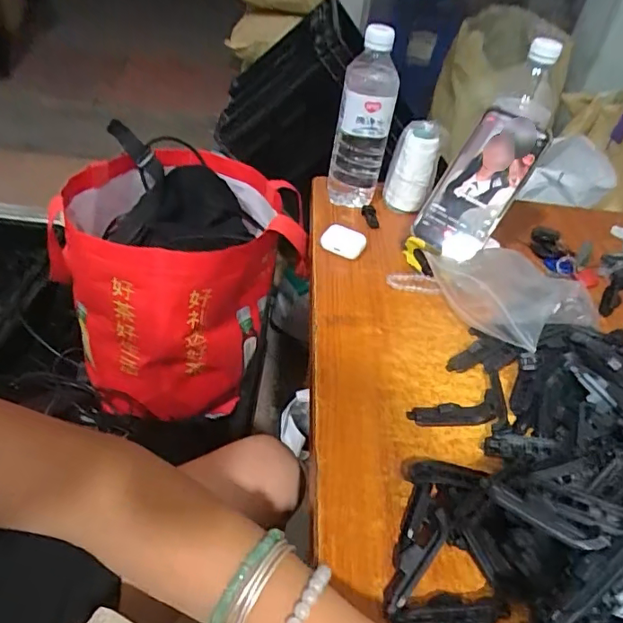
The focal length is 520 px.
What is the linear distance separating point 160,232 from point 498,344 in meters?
0.438

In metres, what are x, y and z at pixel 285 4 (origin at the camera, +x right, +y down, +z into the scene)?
(-0.082, -0.950, 1.615)

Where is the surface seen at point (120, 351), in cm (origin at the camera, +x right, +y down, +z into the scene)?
(-25.3, 5.3, 69.2)

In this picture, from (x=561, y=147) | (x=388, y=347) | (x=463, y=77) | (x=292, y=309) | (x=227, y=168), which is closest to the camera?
(x=388, y=347)

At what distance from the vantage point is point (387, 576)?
0.344 meters

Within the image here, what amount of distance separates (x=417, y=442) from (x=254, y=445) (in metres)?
0.153

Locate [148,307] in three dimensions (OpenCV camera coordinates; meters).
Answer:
(-0.197, -0.005, 0.629)

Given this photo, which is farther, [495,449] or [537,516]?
[495,449]

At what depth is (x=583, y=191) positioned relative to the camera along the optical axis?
1188 mm

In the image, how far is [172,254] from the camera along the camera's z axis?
58.0cm

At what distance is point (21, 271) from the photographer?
3.375 ft

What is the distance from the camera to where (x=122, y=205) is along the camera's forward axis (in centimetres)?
83.3

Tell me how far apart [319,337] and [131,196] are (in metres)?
0.475

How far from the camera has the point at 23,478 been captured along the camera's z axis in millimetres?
262

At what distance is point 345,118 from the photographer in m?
0.603

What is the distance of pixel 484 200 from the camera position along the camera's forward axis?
58.5 centimetres

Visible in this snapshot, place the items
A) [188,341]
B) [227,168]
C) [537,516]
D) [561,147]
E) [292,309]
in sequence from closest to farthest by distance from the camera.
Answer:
[537,516] → [188,341] → [227,168] → [292,309] → [561,147]

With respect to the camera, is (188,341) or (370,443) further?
(188,341)

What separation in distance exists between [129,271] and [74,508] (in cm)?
37.3

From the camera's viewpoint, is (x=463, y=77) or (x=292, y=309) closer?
(x=292, y=309)

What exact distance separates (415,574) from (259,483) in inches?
6.70

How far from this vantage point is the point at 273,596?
0.269 m

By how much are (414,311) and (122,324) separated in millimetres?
362
